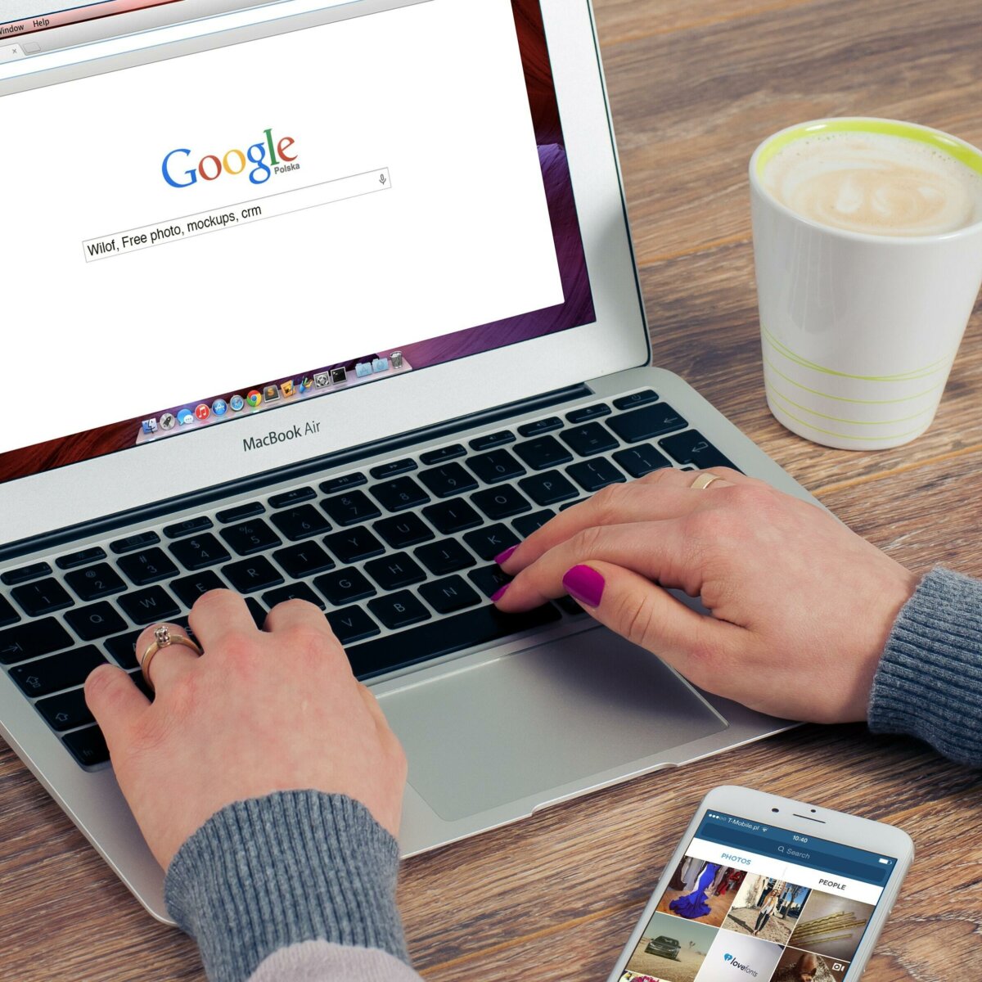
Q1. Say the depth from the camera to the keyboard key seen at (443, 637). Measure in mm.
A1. approx. 671mm

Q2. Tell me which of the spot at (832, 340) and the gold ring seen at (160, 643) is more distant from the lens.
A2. the spot at (832, 340)

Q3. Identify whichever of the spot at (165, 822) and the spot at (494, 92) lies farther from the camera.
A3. the spot at (494, 92)

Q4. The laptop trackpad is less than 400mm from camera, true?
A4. nope

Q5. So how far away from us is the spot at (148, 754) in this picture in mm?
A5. approx. 604mm

